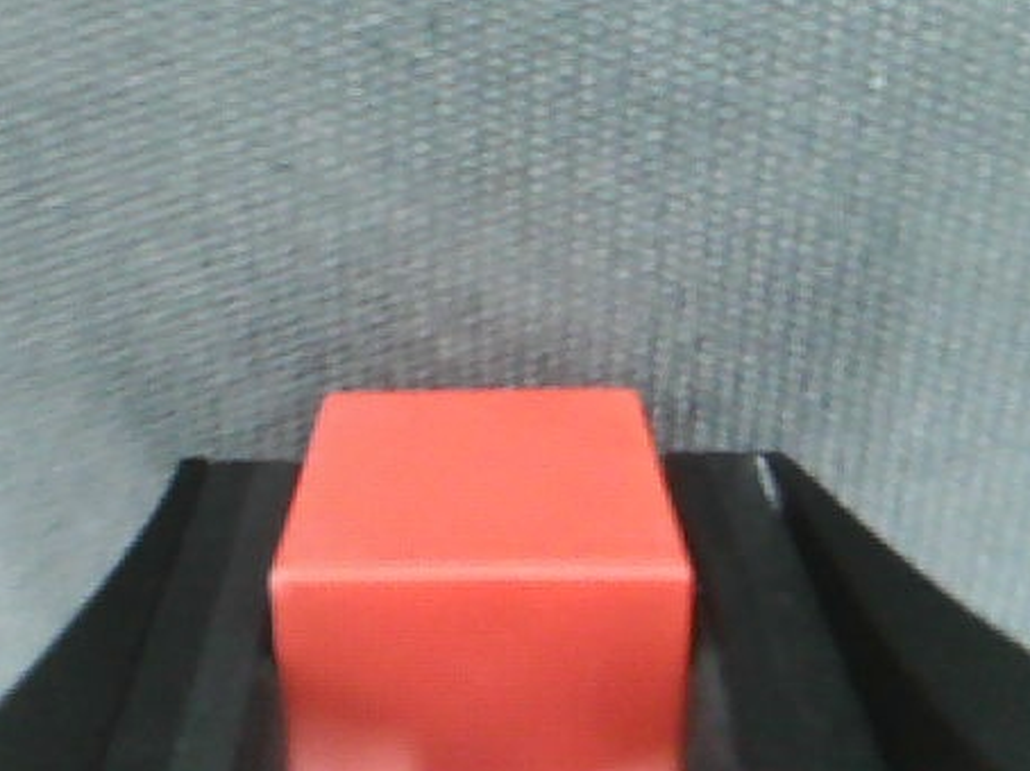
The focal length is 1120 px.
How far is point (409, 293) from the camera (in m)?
0.12
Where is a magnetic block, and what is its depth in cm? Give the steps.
Position in the image: (482, 583)
Endpoints: (273, 599), (690, 599)
Size in the image = 690 - 273 = 417 px
Real size ≈ 3.4 cm
Distance from the camera = focal length · real size / size in the image = 1120 · 3.4 / 417 = 9.1 cm
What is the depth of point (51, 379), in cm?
12.9
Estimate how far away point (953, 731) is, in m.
0.07
